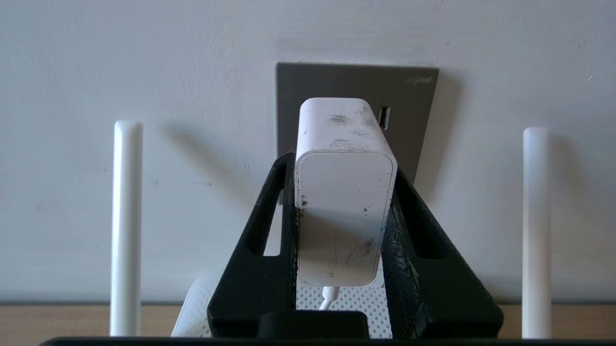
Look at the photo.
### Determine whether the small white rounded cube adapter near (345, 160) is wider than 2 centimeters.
Yes

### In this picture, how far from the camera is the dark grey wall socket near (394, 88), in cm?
Around 17.0 centimeters

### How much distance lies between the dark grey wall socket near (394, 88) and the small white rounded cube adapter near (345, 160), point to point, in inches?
Around 3.8 inches

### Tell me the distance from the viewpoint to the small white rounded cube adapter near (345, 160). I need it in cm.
Around 9.2 centimeters

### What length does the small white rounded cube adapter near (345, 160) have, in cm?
Around 7.3 centimeters

